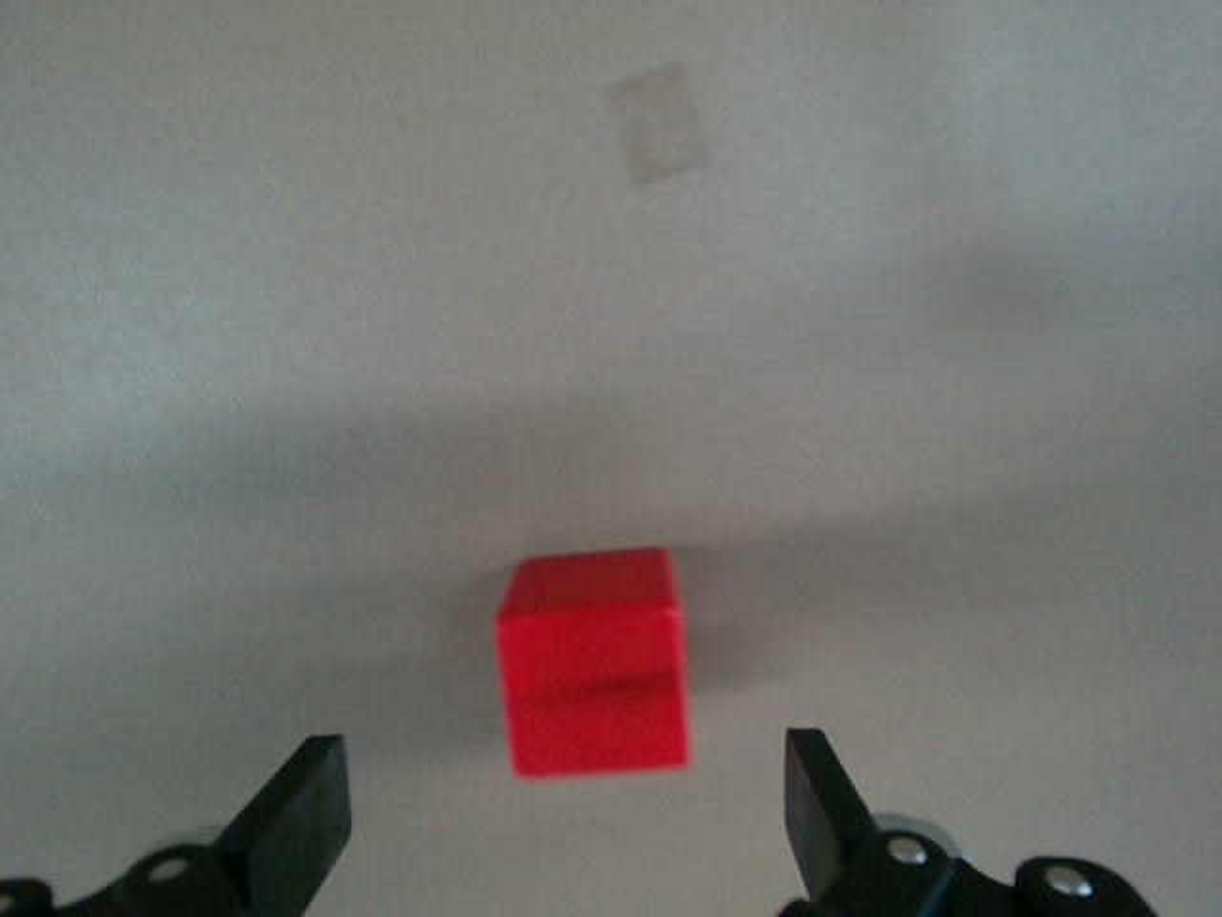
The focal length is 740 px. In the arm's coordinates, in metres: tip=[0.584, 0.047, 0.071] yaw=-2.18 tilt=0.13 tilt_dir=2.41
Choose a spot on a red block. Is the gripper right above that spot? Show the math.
Red block: pixel (587, 621)
Going straight down, the gripper lands at: (580, 666)
Gap right in the picture: about 0.002 m
Gap up in the picture: about 0.013 m
Picture right, in the arm's axes = (cos(yaw), sin(yaw)) = (cos(-2.18), sin(-2.18)) = (-0.572, -0.820)
Picture up, in the arm's axes = (-sin(yaw), cos(yaw)) = (0.820, -0.572)
Move = gap right * picture right + gap up * picture up = 0.002 * (-0.572, -0.820) + 0.013 * (0.820, -0.572) = (0.010, -0.009) m
Target = tip + move = (0.584, 0.047) + (0.010, -0.009) = (0.594, 0.038) m
Length of the move = sqrt(0.010^2 + (-0.009)^2) = 0.013 m
Lined up (within 0.02 m)? 0.013 < 0.02, so yes
